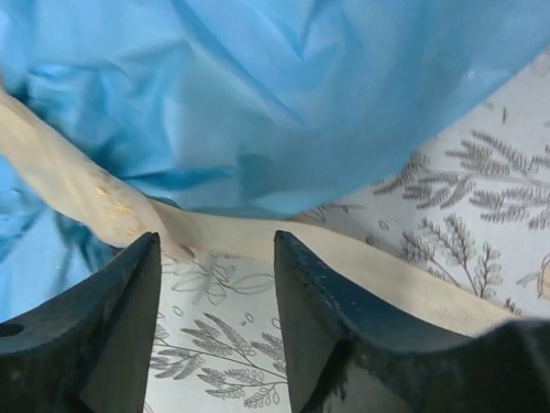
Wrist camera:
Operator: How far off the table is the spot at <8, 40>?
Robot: 6.7 cm
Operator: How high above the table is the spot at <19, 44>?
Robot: 6.7 cm
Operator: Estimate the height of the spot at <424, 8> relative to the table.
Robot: 4.4 cm
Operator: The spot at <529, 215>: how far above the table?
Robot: 0.0 cm
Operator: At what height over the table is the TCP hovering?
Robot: 7.3 cm
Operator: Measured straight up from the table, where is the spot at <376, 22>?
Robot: 5.6 cm
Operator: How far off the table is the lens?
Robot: 21.9 cm
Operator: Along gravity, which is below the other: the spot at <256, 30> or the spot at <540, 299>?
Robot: the spot at <540, 299>
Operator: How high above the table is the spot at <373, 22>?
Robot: 5.7 cm
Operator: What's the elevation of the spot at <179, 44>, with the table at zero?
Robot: 8.7 cm
